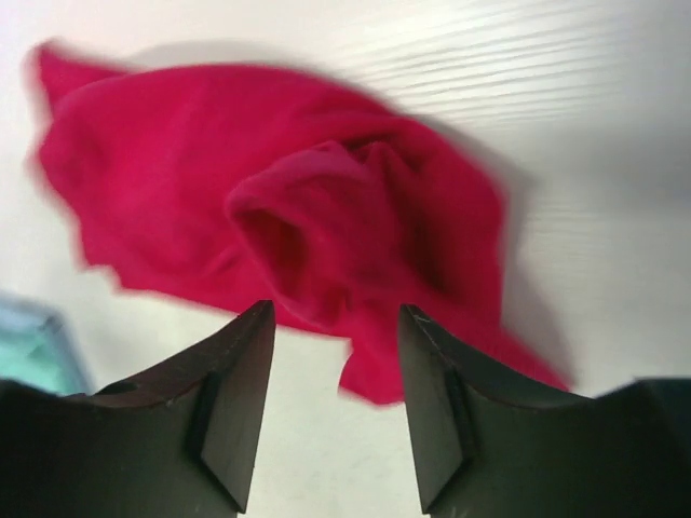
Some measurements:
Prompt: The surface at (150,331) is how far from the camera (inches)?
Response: 16.4 in.

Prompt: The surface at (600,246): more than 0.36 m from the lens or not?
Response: No.

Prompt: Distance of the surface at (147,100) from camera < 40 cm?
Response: Yes.

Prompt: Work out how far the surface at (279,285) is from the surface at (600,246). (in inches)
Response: 6.1 in.

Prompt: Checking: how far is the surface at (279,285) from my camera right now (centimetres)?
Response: 22.4 cm.

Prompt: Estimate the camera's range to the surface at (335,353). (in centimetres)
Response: 29.9 cm.

